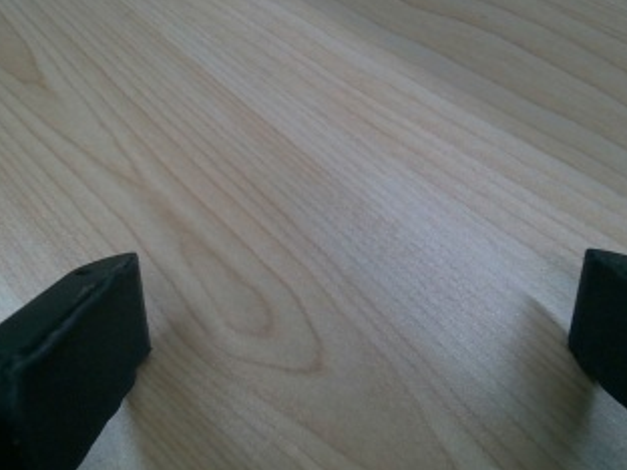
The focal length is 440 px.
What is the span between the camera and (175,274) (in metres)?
0.104

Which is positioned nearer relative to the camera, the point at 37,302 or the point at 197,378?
the point at 37,302

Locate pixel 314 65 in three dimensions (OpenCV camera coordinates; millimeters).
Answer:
(0, -53, 135)

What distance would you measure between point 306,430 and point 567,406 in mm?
55

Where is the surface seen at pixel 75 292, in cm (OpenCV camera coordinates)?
(-3.6, 0.9, 6.7)

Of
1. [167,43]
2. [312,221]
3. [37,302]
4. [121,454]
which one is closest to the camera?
[37,302]

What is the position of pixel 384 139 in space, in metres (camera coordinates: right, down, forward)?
(0.020, -0.027, 0.122)

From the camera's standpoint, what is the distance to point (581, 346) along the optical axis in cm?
8.5

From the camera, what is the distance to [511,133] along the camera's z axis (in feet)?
0.403

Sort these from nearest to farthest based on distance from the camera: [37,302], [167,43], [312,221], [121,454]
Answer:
[37,302] → [121,454] → [312,221] → [167,43]

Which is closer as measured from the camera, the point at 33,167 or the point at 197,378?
the point at 197,378

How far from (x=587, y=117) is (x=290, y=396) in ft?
0.374

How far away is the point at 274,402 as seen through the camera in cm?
9.1

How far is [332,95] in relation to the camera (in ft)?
0.425

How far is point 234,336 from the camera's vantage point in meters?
0.097

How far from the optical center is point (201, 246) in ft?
0.353

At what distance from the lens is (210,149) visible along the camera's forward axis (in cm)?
12.1

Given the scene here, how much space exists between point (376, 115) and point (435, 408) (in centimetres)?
8.0

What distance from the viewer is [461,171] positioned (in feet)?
0.384

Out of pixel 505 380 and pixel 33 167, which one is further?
pixel 33 167

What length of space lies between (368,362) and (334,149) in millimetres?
58

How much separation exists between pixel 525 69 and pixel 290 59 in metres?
0.073

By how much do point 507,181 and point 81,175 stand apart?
114 mm
